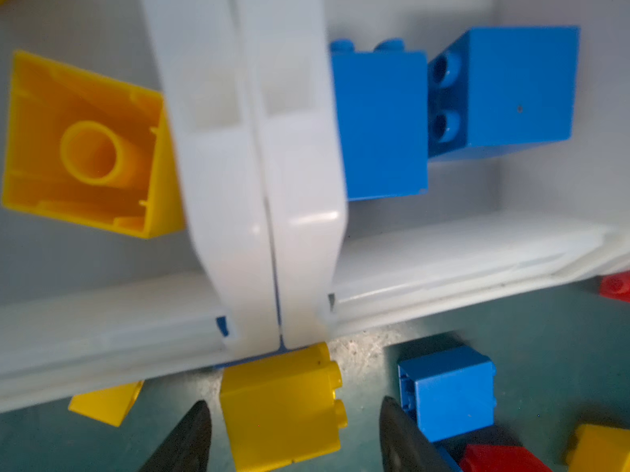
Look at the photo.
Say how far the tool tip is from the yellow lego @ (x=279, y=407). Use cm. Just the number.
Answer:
0.5
